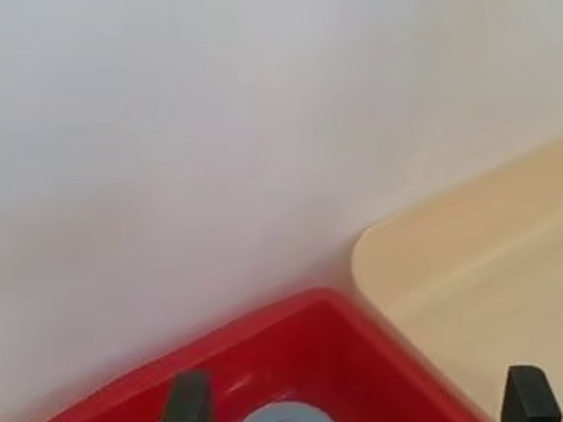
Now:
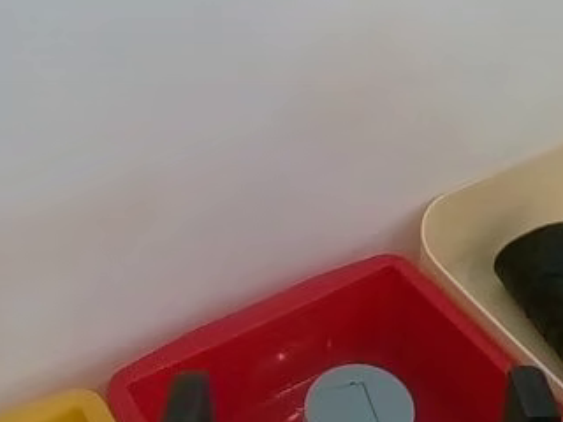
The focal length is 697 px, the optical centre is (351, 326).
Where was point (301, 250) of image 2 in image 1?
[230, 290]
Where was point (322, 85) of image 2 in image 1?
[238, 130]
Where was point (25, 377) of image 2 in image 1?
out of view
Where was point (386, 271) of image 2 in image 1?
[318, 305]
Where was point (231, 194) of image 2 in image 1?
[153, 240]
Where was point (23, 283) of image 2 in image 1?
out of view
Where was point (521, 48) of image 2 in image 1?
[437, 85]
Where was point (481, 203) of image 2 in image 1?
[409, 233]
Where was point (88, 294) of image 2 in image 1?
[12, 346]
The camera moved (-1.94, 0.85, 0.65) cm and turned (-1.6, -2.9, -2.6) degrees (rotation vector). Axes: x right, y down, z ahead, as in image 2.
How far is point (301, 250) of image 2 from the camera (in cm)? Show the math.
In image 1: (230, 290)
Lens distortion: small
Corrected for the turn = (230, 290) rotated by (1.6, 2.9, 2.6) degrees = (268, 266)
Parallax in x = 268 - 301 = -33 px
Pixels from centre = 268 - 351 = -83 px
Depth = (focal length · move right - pixels from centre · move ahead) / parallax = (697 · (-1.94) - (-83) · 0.65) / (-33) = (-1352.18 - (-53.95)) / (-33) = -1298.23 / (-33) = 39.3 cm
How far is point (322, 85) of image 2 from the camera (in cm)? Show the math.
In image 1: (238, 130)
Lens distortion: small
Corrected for the turn = (238, 130) rotated by (1.6, 2.9, 2.6) degrees = (283, 106)
Parallax in x = 283 - 322 = -39 px
Pixels from centre = 283 - 351 = -68 px
Depth = (focal length · move right - pixels from centre · move ahead) / parallax = (697 · (-1.94) - (-68) · 0.65) / (-39) = (-1352.18 - (-44.2)) / (-39) = -1307.98 / (-39) = 33.5 cm
